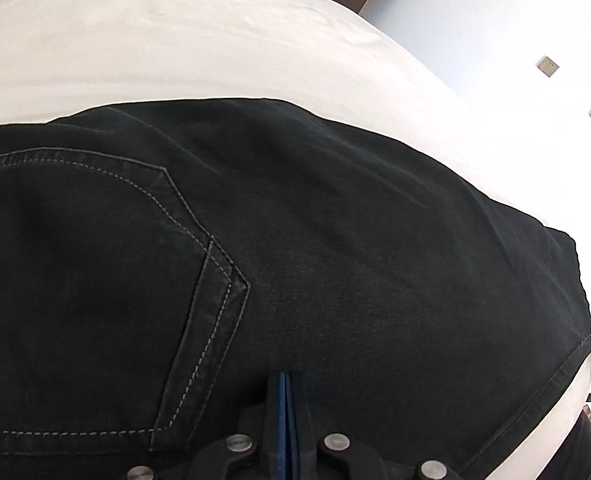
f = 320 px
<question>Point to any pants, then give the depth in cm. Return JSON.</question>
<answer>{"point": [225, 261], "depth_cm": 12.8}</answer>
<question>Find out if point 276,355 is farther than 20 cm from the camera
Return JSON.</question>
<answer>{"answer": false}</answer>
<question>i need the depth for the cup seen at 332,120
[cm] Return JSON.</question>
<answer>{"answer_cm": null}</answer>
